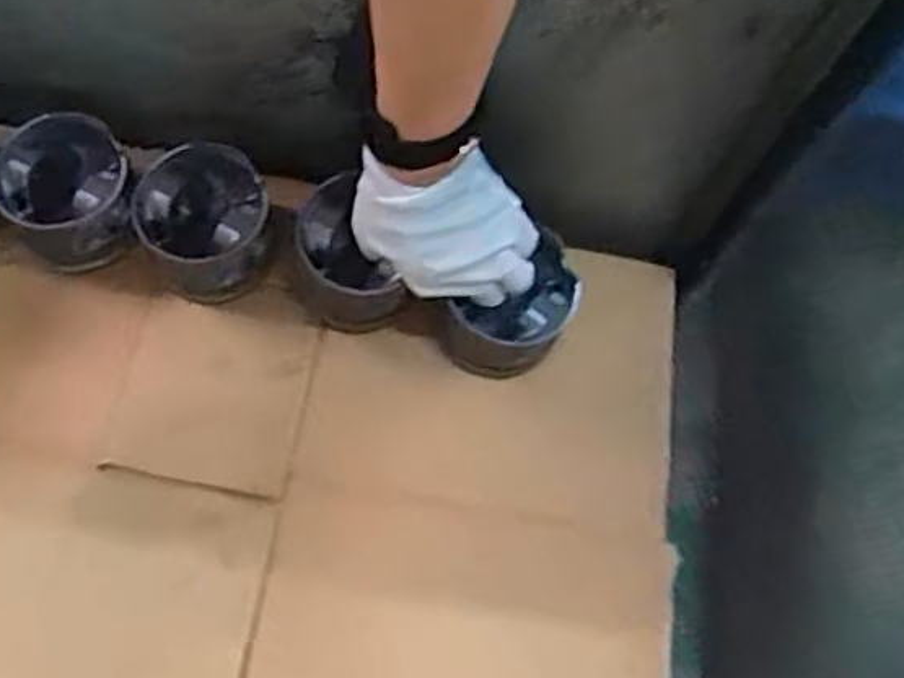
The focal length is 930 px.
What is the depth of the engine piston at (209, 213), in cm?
66.6
